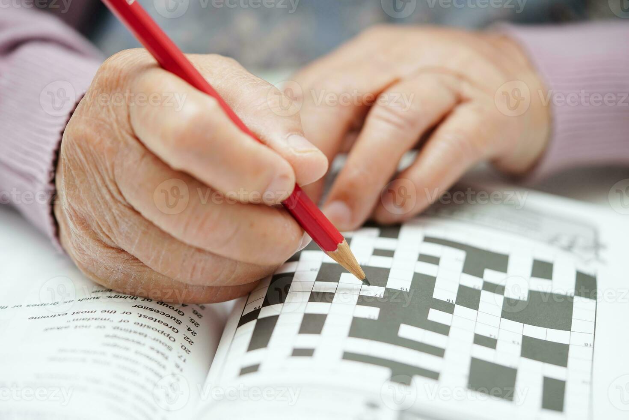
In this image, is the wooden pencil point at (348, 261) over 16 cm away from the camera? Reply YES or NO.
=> YES
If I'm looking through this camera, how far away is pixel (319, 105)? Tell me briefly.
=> 25.3 cm or so.
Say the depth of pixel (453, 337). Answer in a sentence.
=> That's 19.2 cm.
